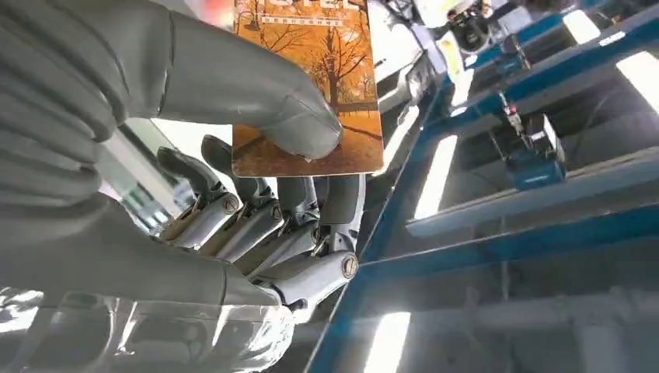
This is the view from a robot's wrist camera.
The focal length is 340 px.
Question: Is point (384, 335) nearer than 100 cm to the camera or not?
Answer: no

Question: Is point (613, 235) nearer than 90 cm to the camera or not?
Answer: no

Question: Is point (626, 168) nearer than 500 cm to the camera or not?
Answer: yes

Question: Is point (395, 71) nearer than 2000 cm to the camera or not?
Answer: yes

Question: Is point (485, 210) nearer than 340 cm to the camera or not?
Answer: yes

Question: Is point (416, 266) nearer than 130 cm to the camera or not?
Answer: no

